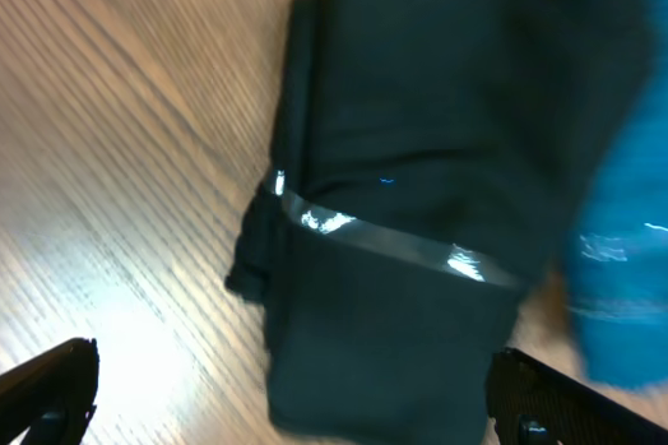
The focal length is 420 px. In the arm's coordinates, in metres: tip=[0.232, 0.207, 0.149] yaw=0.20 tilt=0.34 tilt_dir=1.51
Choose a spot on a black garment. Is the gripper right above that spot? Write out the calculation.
Black garment: pixel (463, 86)
Where the gripper would land: (273, 253)
Gap right in the image ~ 0.086 m
Gap up in the image ~ 0.082 m
Image right, in the arm's axes = (cos(yaw), sin(yaw)) = (cos(0.20), sin(0.20)) = (0.980, 0.199)
Image up, in the arm's axes = (-sin(yaw), cos(yaw)) = (-0.199, 0.980)
Move = gap right * image right + gap up * image up = 0.086 * (0.980, 0.199) + 0.082 * (-0.199, 0.980) = (0.068, 0.097) m
New position = tip + move = (0.232, 0.207) + (0.068, 0.097) = (0.300, 0.304) m
Length of the move = sqrt(0.068**2 + 0.097**2) = 0.118 m
Lined up (within 0.02 m)? 0.118 >= 0.02, so no
